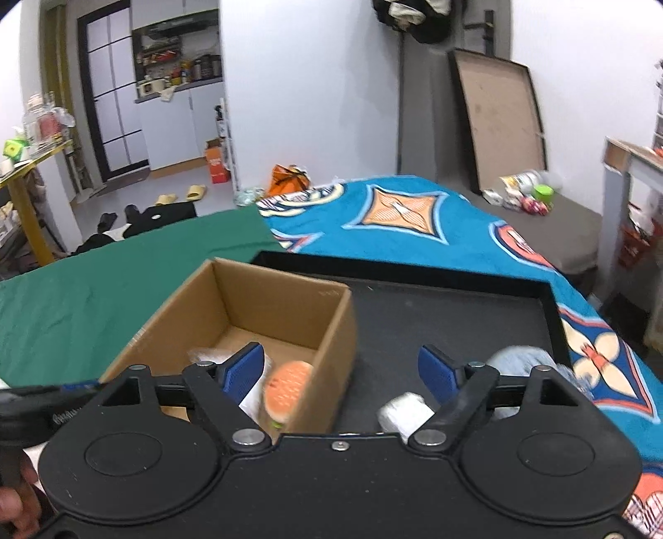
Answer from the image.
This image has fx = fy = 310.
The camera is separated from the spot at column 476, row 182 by 74 centimeters.
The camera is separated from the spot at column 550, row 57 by 62 centimeters.
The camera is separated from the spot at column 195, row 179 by 217 centimeters.
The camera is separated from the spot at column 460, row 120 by 71 centimeters.
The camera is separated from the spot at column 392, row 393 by 29 centimeters.
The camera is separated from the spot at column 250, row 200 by 142 centimeters.
